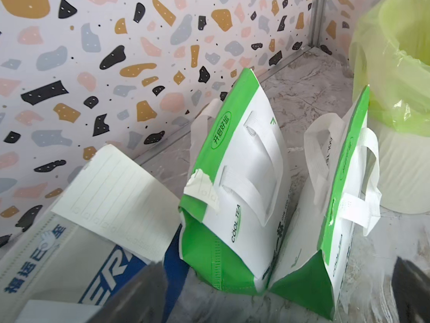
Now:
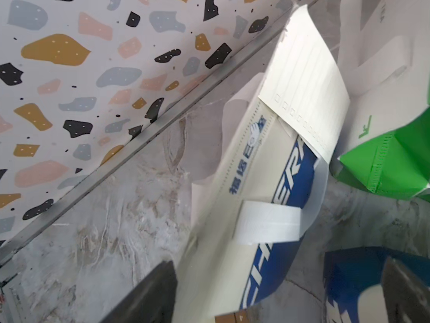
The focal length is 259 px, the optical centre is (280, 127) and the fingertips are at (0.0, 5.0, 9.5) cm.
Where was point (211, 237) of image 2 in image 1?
out of view
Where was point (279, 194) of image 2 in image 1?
[91, 294]
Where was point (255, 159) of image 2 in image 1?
[50, 262]
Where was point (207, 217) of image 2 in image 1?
out of view
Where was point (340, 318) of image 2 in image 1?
out of view
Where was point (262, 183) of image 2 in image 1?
[61, 283]
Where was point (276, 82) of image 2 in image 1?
[76, 198]
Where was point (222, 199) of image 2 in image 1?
out of view
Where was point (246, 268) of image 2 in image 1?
out of view
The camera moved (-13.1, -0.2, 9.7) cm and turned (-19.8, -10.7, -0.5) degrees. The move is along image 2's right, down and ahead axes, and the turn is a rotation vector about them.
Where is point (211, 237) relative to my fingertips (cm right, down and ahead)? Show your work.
Match in image 1: out of view, so can't triangulate
Estimated depth ≈ 14.7 cm
Right of the camera ≈ -3.9 cm
Down from the camera ≈ 5.8 cm
From the fingertips = (right, down, depth) − fingertips = (-3.9, 5.8, 14.7) − (0.0, 5.0, 9.5) = (-3.9, 0.8, 5.2) cm
Between the fingers? no
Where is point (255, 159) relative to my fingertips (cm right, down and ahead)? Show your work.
Match in image 1: (50, 262)
Lens distortion: small
With the camera's turn undone = (50, 262) rotated by (19.8, 10.7, 0.5) degrees = (141, 151)
Disparity in x = 141 − 255 = -114 px
Pixels from centre = 141 − 280 = -139 px
Depth = (focal length × move right − pixels from centre × move ahead) / disparity = (259 × (-13.1) − (-139) × 9.7) / (-114) = (-3392.9 − (-1348.3)) / (-114) = -2044.6 / (-114) = 17.9 cm
Right of the camera = (x − centre x) × depth / focal length = (255 − 280) × 17.9 / 259 = -1.7 cm
Down from the camera = (y − centre y) × depth / focal length = (159 − 127) × 17.9 / 259 = 2.2 cm
From the fingertips = (right, down, depth) − fingertips = (-1.7, 2.2, 17.9) − (0.0, 5.0, 9.5) = (-1.7, -2.8, 8.4) cm
Between the fingers? no
